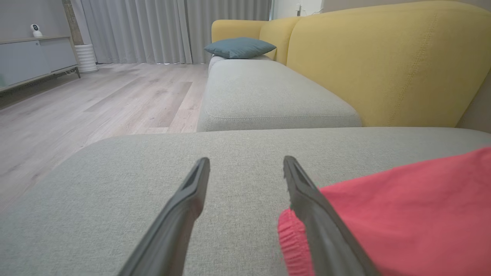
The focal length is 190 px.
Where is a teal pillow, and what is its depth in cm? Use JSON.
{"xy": [241, 47], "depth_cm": 153.0}
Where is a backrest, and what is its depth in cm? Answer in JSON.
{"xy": [397, 56], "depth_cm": 53.9}
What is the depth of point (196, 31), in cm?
319.5
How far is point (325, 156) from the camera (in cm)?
31.7
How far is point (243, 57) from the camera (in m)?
1.52
